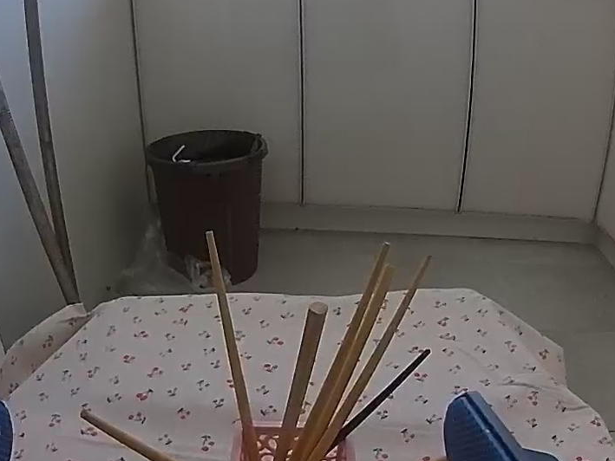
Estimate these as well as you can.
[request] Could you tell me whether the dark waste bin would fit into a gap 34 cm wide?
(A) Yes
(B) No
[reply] (A) Yes
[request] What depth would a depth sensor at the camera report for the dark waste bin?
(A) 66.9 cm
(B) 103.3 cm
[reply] (B) 103.3 cm
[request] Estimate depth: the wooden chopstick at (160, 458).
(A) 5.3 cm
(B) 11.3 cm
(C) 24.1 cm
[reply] (C) 24.1 cm
